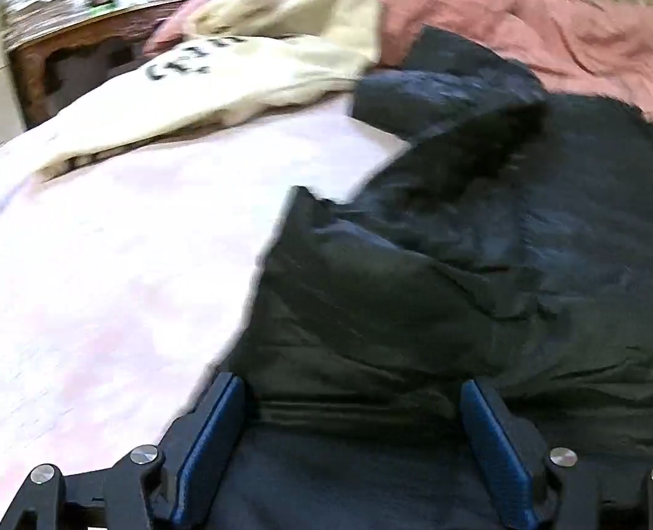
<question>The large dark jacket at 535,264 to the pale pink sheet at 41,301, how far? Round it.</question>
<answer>~27 centimeters</answer>
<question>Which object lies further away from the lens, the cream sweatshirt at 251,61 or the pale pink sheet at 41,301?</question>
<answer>I think the cream sweatshirt.</answer>
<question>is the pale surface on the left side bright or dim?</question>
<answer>very bright, nearly washed out</answer>
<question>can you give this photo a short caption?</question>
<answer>a gripper reaches over a crumpled black garment on a pale pink sheet, with more fabric behind it.</answer>
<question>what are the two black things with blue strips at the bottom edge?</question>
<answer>they look like the fingers of the gripper.</answer>
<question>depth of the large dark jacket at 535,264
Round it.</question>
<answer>That's 16 centimeters.</answer>
